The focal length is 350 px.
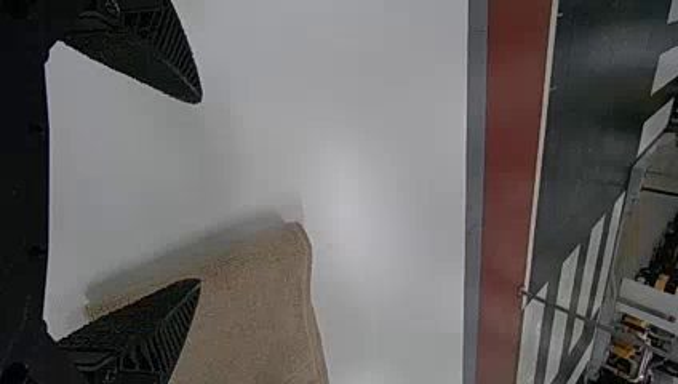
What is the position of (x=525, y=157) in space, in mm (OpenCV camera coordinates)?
(1419, -251, 2627)

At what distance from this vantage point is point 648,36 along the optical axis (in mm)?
4080

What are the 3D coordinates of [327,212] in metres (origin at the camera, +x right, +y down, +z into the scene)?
(-0.013, 0.023, 0.370)

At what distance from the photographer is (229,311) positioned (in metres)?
0.315

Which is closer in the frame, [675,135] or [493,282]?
[493,282]

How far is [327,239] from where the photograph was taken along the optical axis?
0.379 metres

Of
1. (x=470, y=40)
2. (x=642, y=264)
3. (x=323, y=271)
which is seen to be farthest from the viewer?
(x=642, y=264)

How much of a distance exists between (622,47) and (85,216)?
482.9 centimetres

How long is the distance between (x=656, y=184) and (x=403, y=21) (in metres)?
7.299

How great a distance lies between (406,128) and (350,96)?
9.9 centimetres

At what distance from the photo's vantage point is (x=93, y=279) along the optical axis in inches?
9.51

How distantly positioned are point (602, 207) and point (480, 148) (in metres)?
3.335

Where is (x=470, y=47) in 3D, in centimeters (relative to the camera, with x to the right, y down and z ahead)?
(72.3, -78.7, 189.0)

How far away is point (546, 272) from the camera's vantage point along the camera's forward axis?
11.527ft

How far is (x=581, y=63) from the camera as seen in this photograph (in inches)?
115.18

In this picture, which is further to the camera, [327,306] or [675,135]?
[675,135]

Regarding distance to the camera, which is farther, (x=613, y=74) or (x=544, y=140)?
(x=613, y=74)

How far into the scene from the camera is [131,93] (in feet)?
0.759

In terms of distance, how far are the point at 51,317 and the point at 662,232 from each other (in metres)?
10.515

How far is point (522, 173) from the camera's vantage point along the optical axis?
2.650 m

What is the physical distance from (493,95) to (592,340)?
614.7cm

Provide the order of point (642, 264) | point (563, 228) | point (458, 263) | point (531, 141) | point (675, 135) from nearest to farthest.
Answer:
point (458, 263)
point (531, 141)
point (563, 228)
point (675, 135)
point (642, 264)

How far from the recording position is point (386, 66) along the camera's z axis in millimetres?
375
